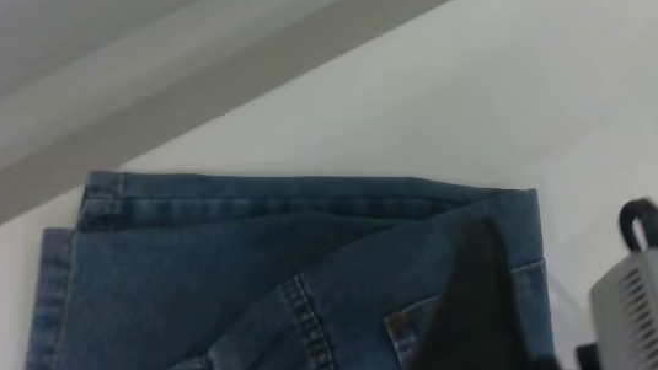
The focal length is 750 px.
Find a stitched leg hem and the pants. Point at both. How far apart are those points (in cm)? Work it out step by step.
Stitched leg hem: at (298, 197), depth ~ 45.1 cm
Pants: at (261, 294), depth ~ 43.5 cm
Offset across the image ~ 5.7 cm
Depth offset = 45.1 - 43.5 = 1.6 cm
Total distance = sqrt(offset across the image**2 + depth offset**2) = sqrt(5.7**2 + 1.6**2) = 5.9 cm
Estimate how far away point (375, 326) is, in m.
0.431
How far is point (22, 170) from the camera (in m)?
0.460
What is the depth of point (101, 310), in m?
0.431
